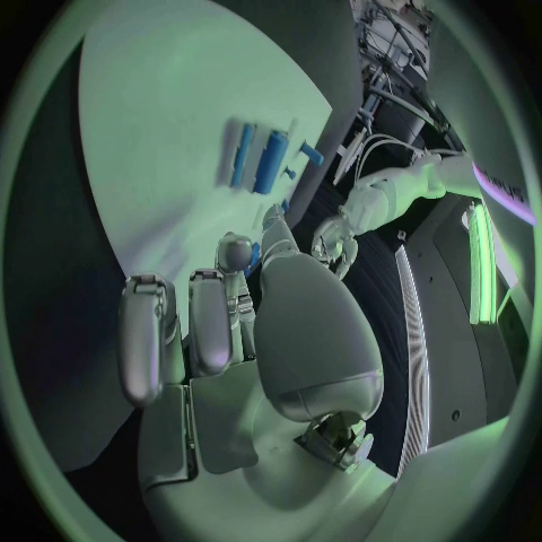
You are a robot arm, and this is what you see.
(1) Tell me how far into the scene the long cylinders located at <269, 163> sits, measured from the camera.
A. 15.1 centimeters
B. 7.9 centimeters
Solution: A
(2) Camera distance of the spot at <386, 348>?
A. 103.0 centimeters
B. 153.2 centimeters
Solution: A
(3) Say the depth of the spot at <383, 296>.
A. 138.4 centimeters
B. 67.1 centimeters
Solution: A
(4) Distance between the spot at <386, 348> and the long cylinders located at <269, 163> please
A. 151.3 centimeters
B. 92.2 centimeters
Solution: A
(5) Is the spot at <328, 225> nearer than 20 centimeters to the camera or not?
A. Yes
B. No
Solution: B
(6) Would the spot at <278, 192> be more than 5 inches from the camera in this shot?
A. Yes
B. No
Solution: A
